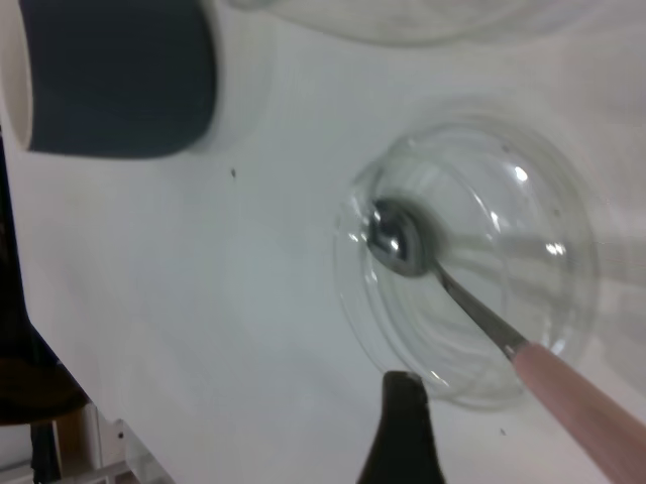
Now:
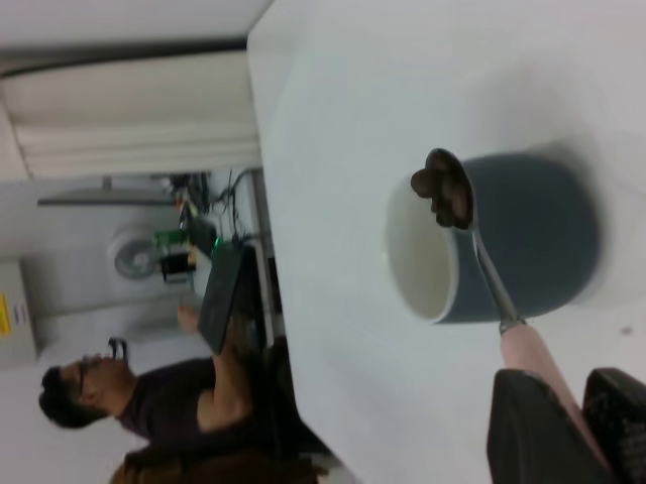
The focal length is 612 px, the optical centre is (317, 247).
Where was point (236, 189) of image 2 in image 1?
out of view
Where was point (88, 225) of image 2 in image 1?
out of view
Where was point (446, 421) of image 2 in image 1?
[129, 296]
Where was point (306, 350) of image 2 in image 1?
[31, 244]
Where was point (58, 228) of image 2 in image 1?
out of view
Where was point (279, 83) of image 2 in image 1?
out of view
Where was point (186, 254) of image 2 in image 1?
out of view
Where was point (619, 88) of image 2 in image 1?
out of view
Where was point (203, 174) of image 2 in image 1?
out of view
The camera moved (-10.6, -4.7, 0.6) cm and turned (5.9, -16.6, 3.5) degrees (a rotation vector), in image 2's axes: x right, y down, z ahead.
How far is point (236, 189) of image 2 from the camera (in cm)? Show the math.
Match in image 1: out of view, so can't triangulate
Depth by eye ≈ 148.1 cm
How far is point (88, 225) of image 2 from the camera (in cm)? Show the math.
Match in image 1: out of view, so can't triangulate
Depth by eye ≈ 287.7 cm
